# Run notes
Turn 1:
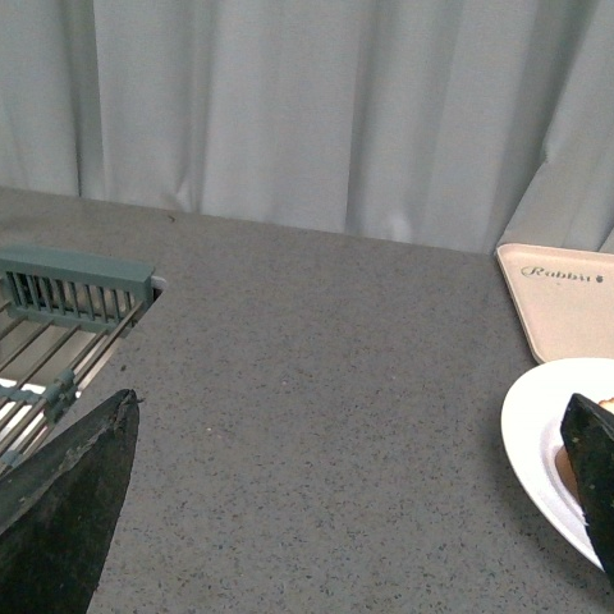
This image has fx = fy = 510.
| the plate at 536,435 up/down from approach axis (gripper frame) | Down 20.2 cm |
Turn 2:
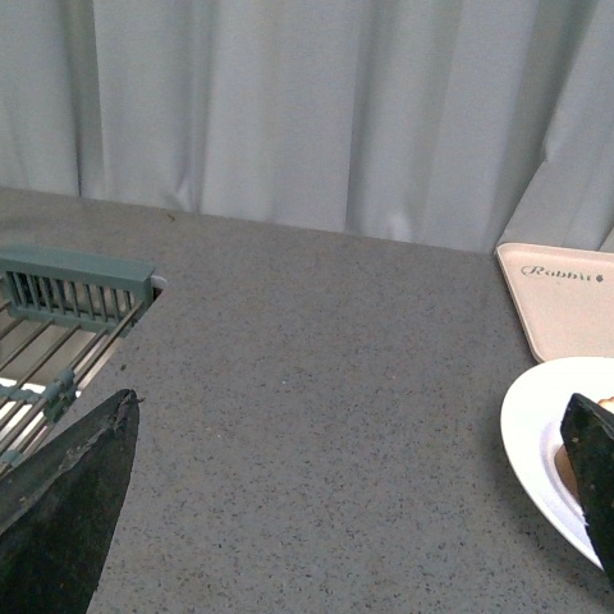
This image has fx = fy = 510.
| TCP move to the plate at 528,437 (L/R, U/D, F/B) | Right 15.9 cm, down 19.9 cm, forward 20.0 cm |
